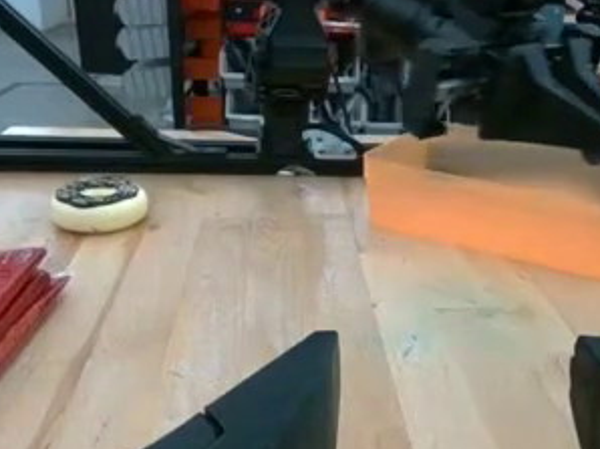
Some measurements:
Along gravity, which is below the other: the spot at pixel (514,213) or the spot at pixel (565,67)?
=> The spot at pixel (514,213).
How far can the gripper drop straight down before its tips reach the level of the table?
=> Approximately 0.183 metres.
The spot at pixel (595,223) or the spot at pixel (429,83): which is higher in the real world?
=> The spot at pixel (429,83).
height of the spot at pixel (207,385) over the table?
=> Approximately 0.000 metres.
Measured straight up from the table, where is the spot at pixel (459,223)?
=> Approximately 0.030 metres.
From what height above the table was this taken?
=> Approximately 0.243 metres.
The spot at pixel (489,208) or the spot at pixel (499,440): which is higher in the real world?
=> The spot at pixel (489,208).
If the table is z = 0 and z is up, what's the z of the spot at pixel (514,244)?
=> Approximately 0.022 metres.
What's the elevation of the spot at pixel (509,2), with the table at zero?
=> Approximately 0.227 metres.
